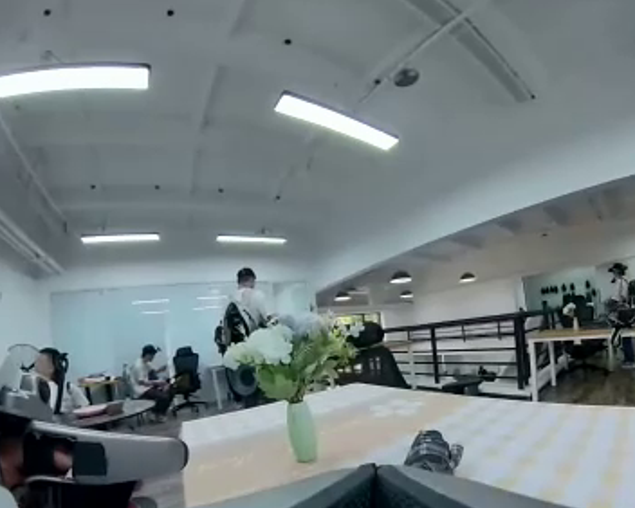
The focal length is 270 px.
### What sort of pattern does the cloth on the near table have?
It has a pale checked pattern.

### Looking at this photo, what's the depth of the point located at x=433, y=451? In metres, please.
0.29

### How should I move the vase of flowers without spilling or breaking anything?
Keep it upright, gripping gently

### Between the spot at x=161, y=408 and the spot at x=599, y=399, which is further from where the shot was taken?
spot at x=161, y=408

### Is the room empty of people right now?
No, there are several people in the room.

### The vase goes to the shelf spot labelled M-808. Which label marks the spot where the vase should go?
M-808

